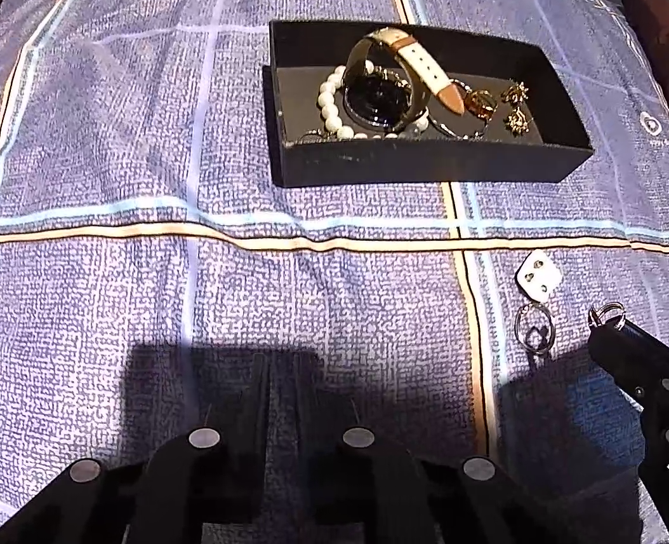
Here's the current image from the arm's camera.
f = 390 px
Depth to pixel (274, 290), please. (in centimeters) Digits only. 18.3
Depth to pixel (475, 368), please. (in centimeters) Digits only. 18.7
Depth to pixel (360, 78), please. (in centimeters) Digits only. 22.6
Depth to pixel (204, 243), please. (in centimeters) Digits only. 18.1
